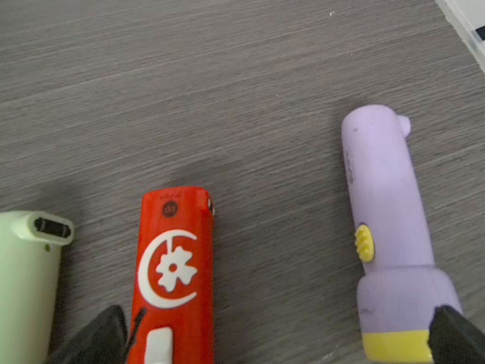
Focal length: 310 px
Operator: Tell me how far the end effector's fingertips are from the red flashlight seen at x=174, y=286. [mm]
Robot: Approximately 64 millimetres.
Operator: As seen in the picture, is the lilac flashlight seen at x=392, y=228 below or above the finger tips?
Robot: The lilac flashlight seen at x=392, y=228 appears above the finger tips in the picture.
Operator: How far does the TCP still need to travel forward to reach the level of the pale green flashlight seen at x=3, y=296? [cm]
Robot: It's 3.0 centimetres.
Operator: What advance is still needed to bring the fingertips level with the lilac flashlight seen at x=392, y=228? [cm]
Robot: Roughly 5.7 centimetres.
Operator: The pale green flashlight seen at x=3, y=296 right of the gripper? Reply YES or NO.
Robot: NO
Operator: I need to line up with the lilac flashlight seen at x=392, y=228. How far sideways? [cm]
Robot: Something like 5.1 centimetres to the right.
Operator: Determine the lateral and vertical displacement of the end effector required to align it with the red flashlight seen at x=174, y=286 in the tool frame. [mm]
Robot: To center the red flashlight seen at x=174, y=286 on the tool axis, the gripper moves 50 millimetres to the left and 25 millimetres down.
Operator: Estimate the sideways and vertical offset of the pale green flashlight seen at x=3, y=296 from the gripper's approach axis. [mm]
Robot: It's 125 millimetres to the left and 29 millimetres down in the gripper's frame.
